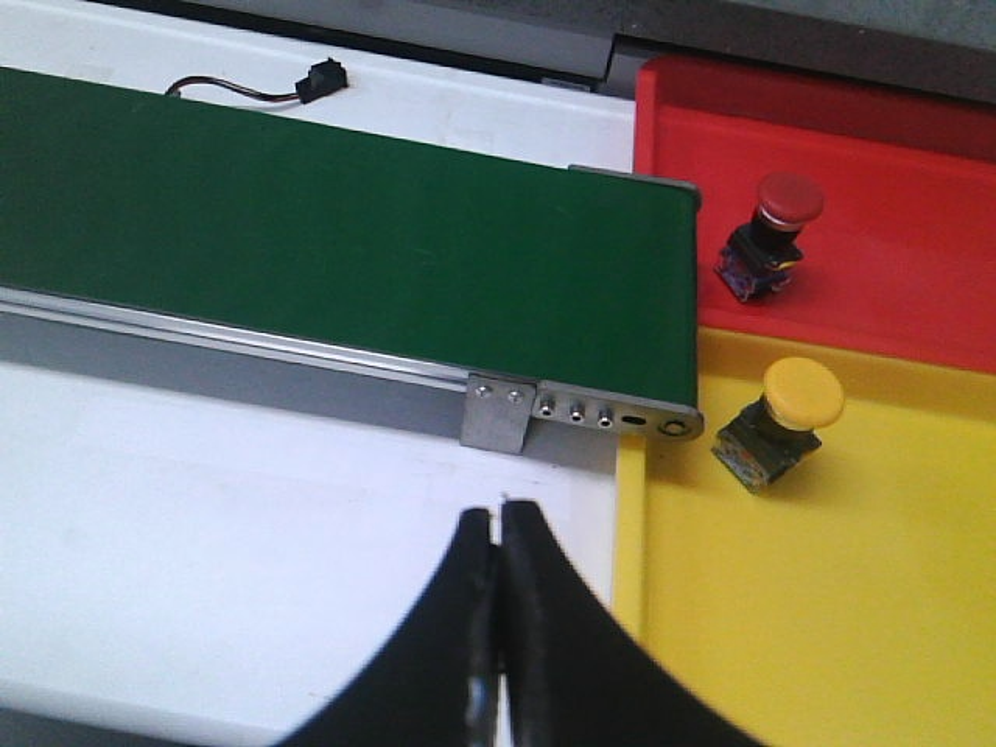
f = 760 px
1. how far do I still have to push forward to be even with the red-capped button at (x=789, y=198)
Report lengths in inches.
13.4 inches.
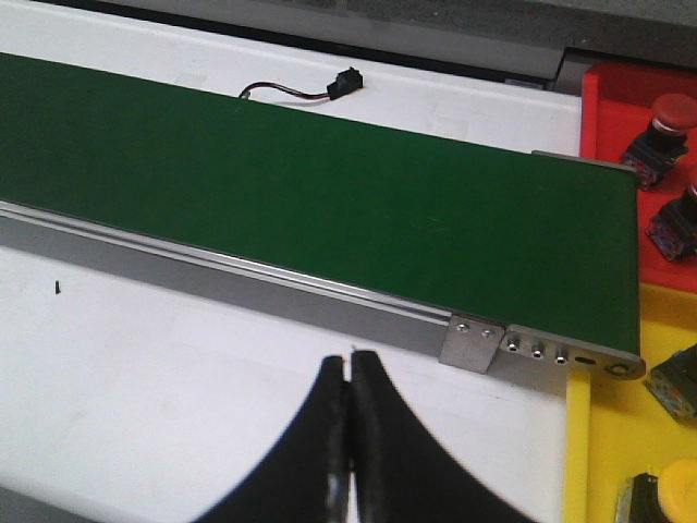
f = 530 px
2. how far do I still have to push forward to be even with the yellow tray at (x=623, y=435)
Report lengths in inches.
7.6 inches.
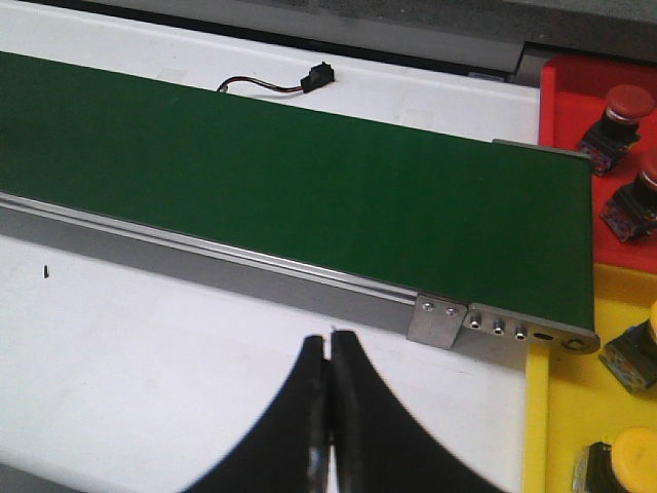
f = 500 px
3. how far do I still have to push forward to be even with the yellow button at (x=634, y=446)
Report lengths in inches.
4.6 inches.
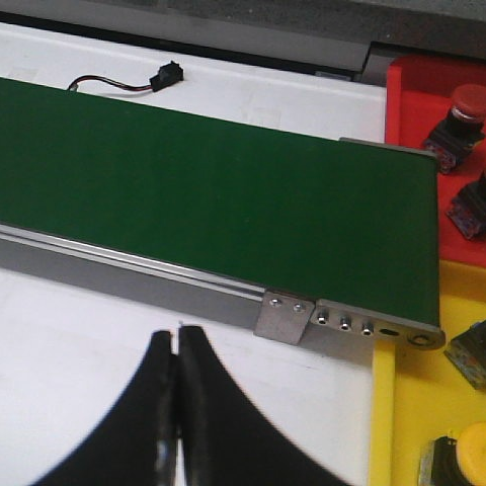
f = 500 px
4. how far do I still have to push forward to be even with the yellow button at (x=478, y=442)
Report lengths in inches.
4.5 inches.
